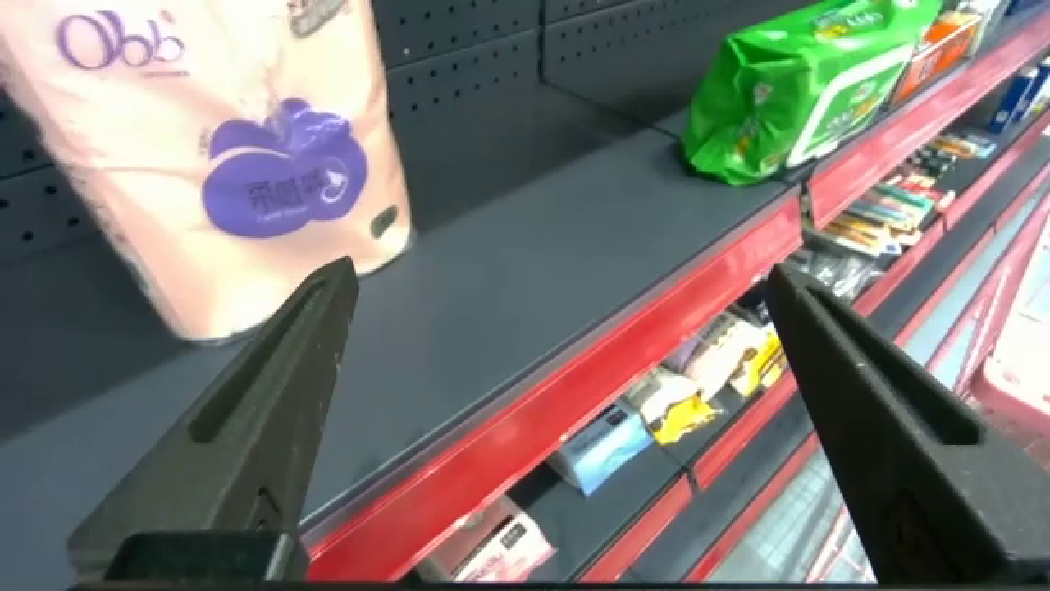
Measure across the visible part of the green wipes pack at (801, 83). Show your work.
True size ≈ 18.4 cm
Endpoints: (686, 130), (921, 36)
Size in pixels = √((921 − 686)² + (130 − 36)²) = 253 px
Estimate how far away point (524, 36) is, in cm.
56.3
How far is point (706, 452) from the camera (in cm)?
73.5
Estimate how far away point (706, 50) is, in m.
0.665
